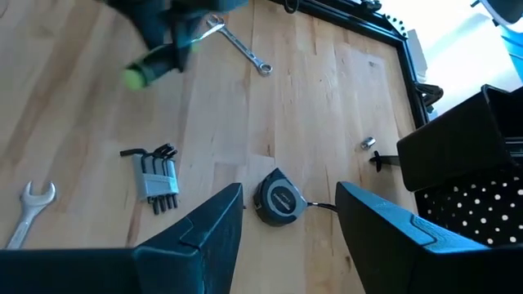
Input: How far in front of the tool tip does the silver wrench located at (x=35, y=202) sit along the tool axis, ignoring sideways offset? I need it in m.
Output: 0.132 m.
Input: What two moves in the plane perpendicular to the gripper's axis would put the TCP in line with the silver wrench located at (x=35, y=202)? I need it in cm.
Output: It's 24.5 cm left and 9.0 cm down in the gripper's frame.
